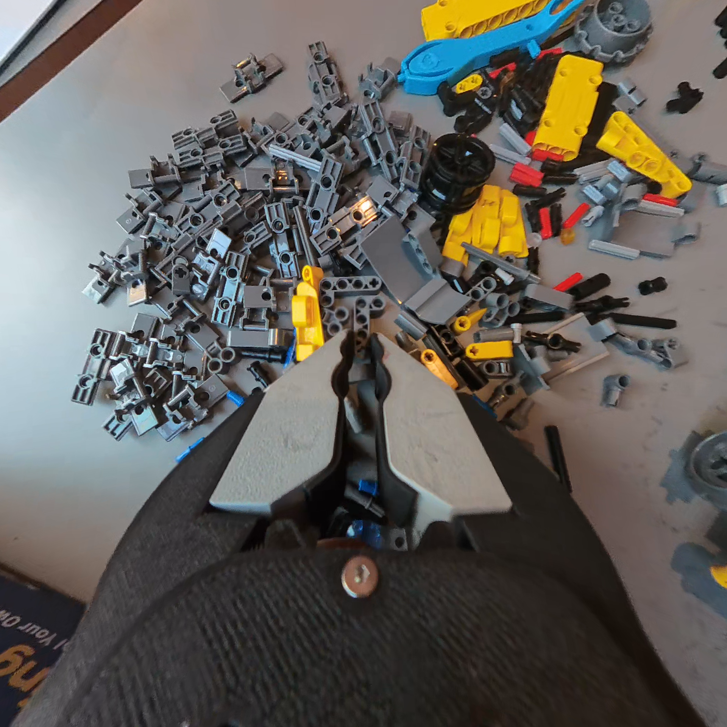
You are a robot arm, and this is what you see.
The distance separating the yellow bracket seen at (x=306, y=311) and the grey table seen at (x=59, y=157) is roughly 18 cm.
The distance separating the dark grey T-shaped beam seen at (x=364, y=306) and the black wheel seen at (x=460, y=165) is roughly 8 cm.
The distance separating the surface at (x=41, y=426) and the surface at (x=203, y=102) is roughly 20 cm.
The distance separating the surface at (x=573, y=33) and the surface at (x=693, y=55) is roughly 7 cm.
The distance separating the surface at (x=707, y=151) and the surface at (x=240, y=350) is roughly 27 cm.
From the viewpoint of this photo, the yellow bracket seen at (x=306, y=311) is 14 cm away.
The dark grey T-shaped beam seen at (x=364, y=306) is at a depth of 16 cm.
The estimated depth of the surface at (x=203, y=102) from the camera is 18 cm.
